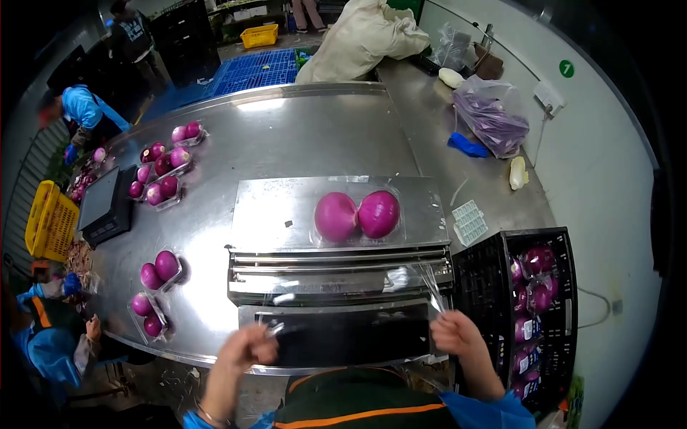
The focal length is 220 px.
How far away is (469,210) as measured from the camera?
24.31 inches

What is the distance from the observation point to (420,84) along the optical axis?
56.96 inches

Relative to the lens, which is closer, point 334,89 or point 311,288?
point 311,288

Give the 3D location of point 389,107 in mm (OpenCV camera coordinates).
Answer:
(264, -514, 879)

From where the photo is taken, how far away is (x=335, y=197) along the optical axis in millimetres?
412

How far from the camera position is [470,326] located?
29.4 centimetres

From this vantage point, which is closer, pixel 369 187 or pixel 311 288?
pixel 311 288

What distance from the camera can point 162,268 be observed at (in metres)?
0.516

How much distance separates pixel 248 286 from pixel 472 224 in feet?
2.194

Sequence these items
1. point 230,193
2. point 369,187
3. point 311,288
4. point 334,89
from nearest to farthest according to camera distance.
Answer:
point 311,288, point 369,187, point 230,193, point 334,89

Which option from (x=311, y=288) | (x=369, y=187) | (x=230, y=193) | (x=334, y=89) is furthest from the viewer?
(x=334, y=89)

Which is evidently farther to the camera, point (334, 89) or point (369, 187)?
point (334, 89)

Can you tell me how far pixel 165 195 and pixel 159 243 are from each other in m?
0.183

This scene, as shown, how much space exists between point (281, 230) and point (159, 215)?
61.1 cm

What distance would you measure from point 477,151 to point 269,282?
954 millimetres

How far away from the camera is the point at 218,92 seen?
2.102 meters

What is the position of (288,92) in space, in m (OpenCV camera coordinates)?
(-0.206, -0.620, 0.916)

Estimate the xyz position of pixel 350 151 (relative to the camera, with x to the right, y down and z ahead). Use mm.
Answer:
(69, -245, 754)

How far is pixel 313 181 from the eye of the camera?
19.93 inches

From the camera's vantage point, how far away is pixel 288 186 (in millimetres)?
501

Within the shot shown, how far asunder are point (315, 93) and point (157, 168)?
78.9cm

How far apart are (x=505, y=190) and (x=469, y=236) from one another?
44.5 centimetres

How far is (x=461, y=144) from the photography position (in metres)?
0.794
